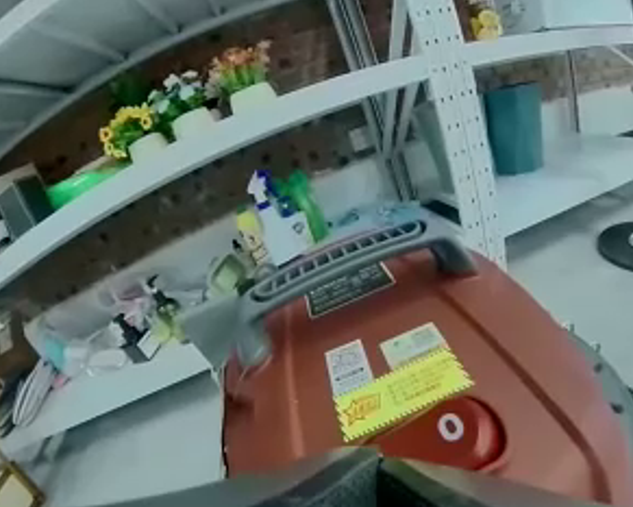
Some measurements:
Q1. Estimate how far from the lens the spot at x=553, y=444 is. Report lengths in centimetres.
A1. Roughly 8.5 centimetres.

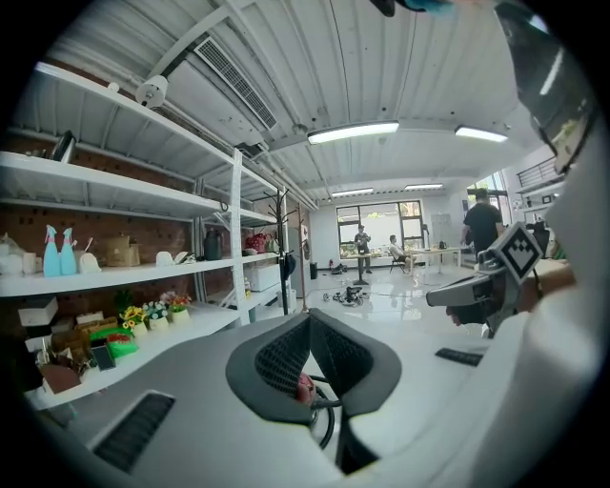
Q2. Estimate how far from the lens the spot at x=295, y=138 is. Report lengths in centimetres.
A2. Roughly 195.0 centimetres.

